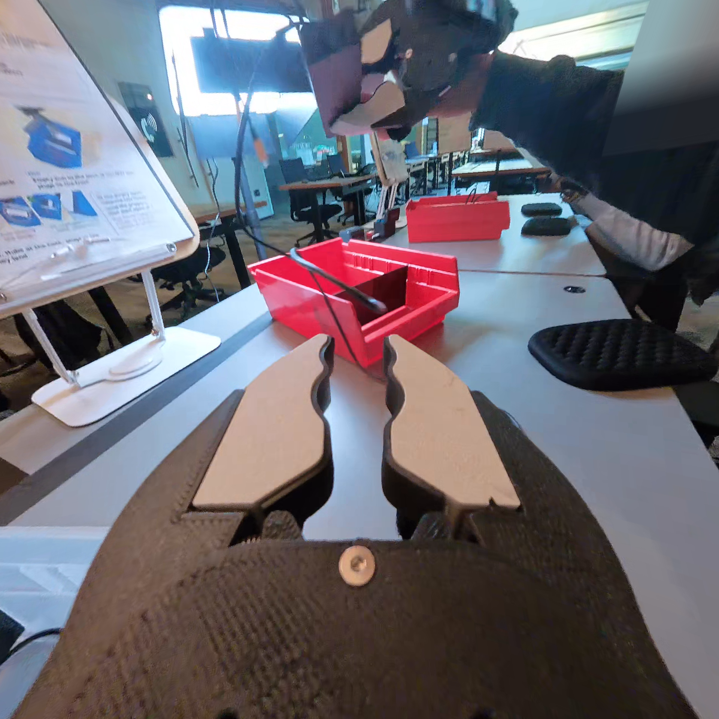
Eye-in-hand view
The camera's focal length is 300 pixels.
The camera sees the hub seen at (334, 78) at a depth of 0.29 metres.
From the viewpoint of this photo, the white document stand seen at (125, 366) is 0.46 metres away.
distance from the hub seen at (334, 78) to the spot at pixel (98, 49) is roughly 5.41 metres
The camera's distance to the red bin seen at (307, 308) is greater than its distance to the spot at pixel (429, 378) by 0.34 metres.
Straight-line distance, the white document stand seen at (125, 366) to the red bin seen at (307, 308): 0.30 metres.
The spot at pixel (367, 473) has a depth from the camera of 0.28 metres.
